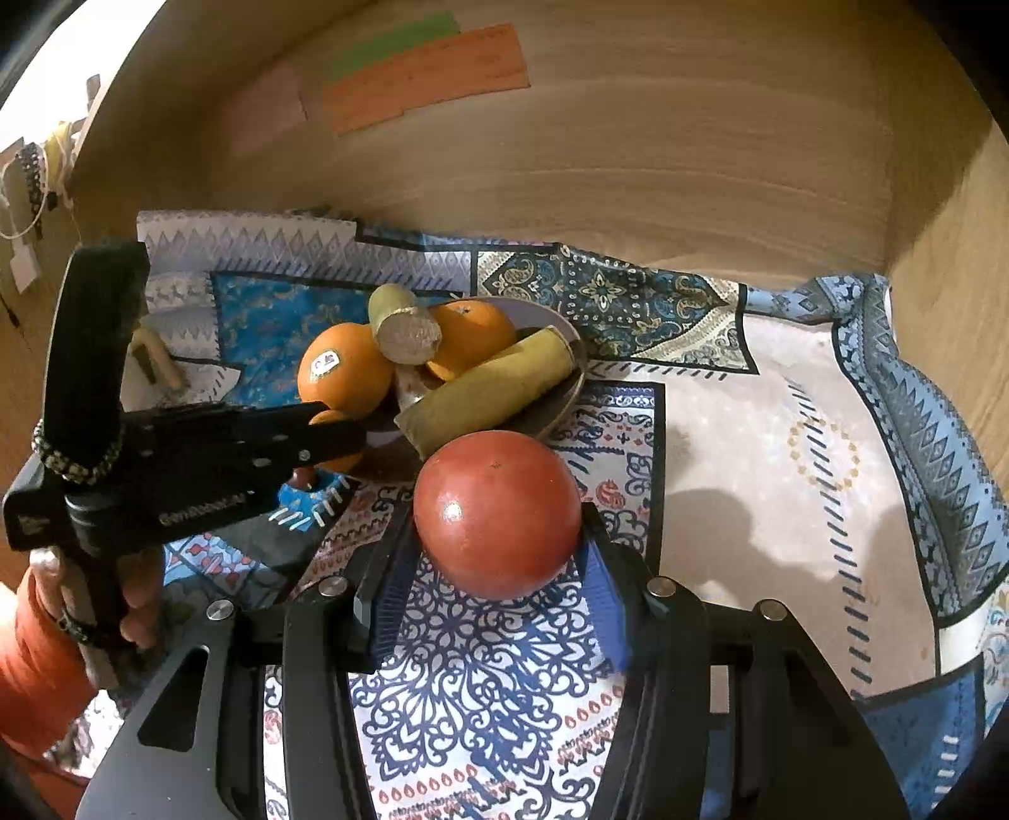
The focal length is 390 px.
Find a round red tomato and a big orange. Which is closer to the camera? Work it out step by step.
Round red tomato: pixel (495, 499), depth ≈ 9.1 cm
Big orange: pixel (345, 371), depth ≈ 21.3 cm
Compare the depths: 9.1 < 21.3
Closer to the camera: round red tomato
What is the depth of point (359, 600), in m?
0.071
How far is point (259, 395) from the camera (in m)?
0.307
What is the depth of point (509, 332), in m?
0.242
